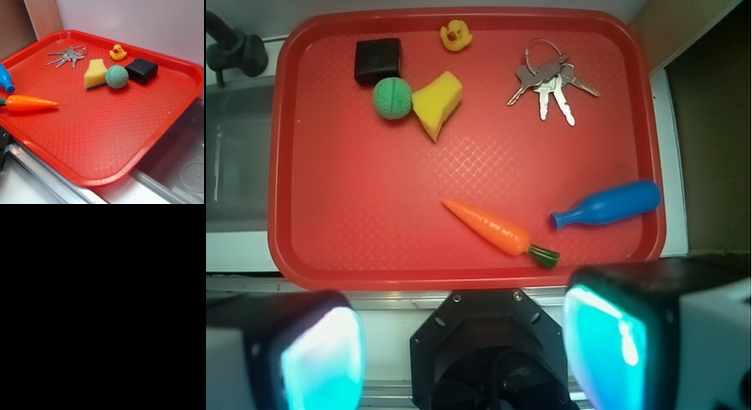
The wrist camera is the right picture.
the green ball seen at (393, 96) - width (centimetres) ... 4.0
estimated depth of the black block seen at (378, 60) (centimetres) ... 31.3
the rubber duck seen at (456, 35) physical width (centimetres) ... 3.4
